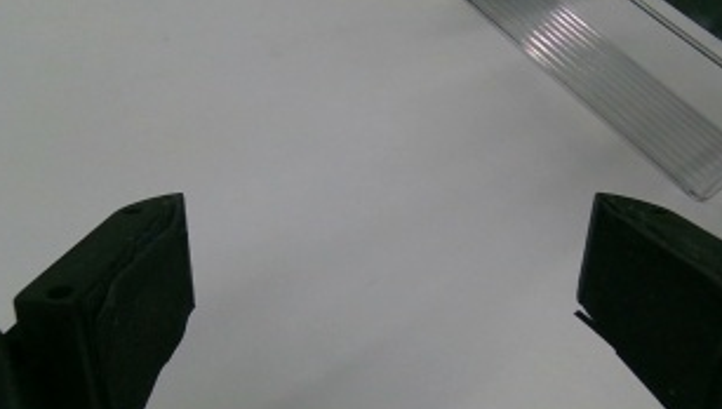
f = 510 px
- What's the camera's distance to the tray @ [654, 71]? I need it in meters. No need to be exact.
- Looks like 0.41 m.
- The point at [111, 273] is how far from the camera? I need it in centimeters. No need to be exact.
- 7 cm.
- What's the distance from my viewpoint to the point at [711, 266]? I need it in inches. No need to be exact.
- Roughly 3 in from the viewpoint.
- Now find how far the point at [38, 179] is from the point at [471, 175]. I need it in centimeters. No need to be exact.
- Just about 22 cm.
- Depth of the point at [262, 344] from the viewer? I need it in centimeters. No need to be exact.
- About 20 cm from the camera.
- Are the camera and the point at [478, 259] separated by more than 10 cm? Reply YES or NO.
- YES
